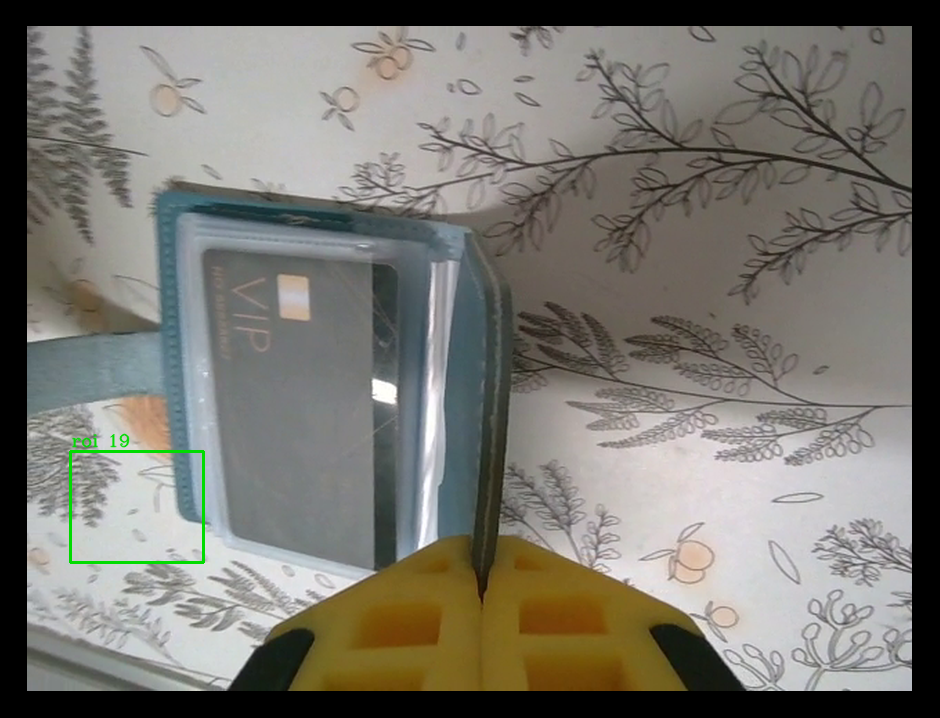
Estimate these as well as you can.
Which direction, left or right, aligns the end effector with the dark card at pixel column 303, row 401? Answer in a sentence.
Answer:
To center on the dark card at pixel column 303, row 401, the arm must translate left.
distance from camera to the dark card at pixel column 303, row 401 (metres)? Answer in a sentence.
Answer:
The range from the camera to the dark card at pixel column 303, row 401 is 0.142m.
